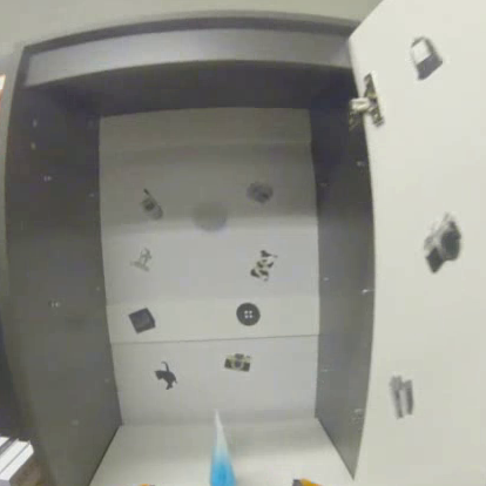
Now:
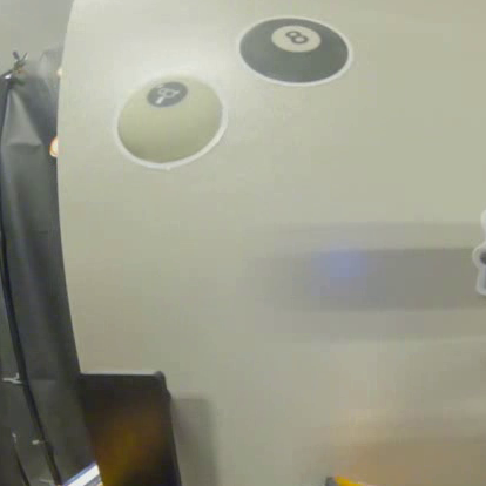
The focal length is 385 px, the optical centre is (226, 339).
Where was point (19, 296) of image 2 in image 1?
out of view
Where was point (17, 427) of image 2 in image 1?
out of view
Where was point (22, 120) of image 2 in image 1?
out of view
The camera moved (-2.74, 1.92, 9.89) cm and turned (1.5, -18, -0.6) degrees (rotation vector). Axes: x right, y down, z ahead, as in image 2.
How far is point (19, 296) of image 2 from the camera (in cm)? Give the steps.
In image 1: out of view, so can't triangulate
Depth by eye ≈ 65.3 cm
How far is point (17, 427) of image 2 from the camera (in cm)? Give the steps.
In image 1: out of view, so can't triangulate
Depth by eye ≈ 73.2 cm
